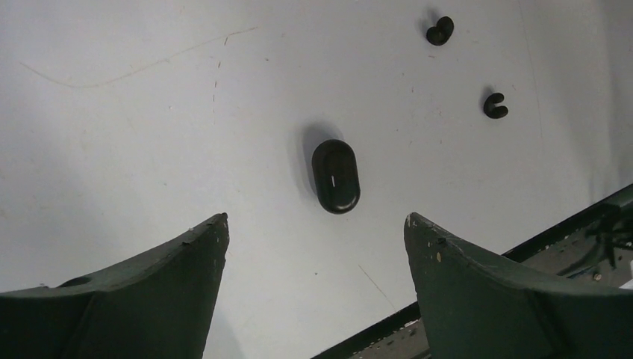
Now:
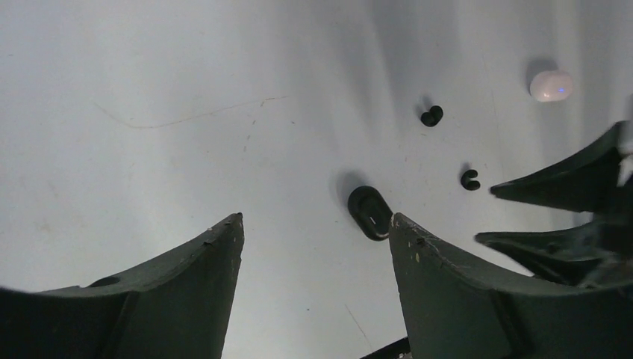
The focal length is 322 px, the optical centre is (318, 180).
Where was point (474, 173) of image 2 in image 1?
[499, 98]
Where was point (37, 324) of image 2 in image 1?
on the gripper
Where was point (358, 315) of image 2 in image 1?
[375, 275]
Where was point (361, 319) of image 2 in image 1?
[379, 278]
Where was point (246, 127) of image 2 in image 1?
[211, 72]
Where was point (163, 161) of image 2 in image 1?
[119, 124]
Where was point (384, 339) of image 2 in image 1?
[408, 298]
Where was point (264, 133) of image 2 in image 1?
[234, 76]
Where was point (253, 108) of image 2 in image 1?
[215, 47]
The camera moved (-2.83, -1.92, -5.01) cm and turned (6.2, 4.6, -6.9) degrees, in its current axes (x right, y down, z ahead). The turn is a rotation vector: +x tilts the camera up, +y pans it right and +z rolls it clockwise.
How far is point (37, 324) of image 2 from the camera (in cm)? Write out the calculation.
In image 1: it moves with the camera, so can't triangulate
Depth by eye: about 4.5 cm
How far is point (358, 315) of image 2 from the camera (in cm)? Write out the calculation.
In image 1: (375, 275)
Lens distortion: small
With the camera's turn undone = (375, 275) rotated by (-6.2, -4.6, 6.9) degrees = (336, 318)
Shift in x = 336 - 358 = -22 px
Pixels from centre = 336 - 318 = 18 px
Depth = (focal length * move right - pixels from centre * move ahead) / shift = (322 * (-2.83) - 18 * (-5.01)) / (-22) = (-911.26 - (-90.18)) / (-22) = -821.08 / (-22) = 37.3 cm
